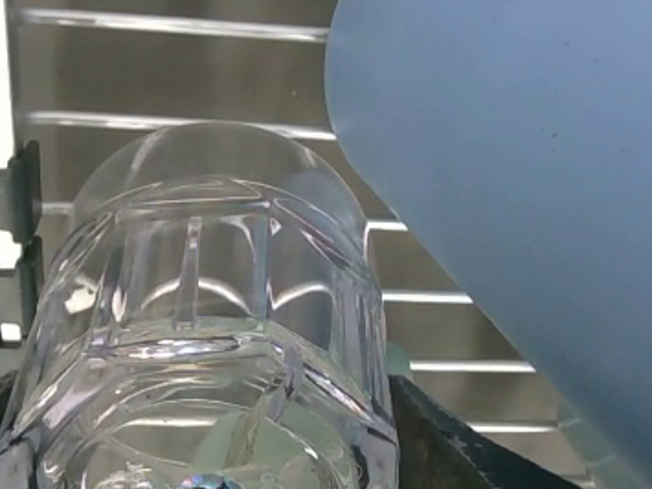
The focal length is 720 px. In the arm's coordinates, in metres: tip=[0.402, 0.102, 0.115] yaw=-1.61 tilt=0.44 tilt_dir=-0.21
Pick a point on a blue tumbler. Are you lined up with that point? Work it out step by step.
Blue tumbler: at (572, 50)
Spot straight below the gripper: (209, 388)
Gap right in the image ≈ 0.045 m
Gap up in the image ≈ 0.071 m
Image right, in the arm's axes = (cos(yaw), sin(yaw)) = (cos(-1.61), sin(-1.61)) = (-0.039, -0.999)
Image up, in the arm's axes = (-sin(yaw), cos(yaw)) = (0.999, -0.039)
Move = gap right * image right + gap up * image up = 0.045 * (-0.039, -0.999) + 0.071 * (0.999, -0.039) = (0.069, -0.048) m
Target = tip + move = (0.402, 0.102) + (0.069, -0.048) = (0.471, 0.054) m
Distance to move = sqrt(0.069^2 + (-0.048)^2) = 0.084 m
Lined up (within 0.02 m)? 0.084 >= 0.02, so no
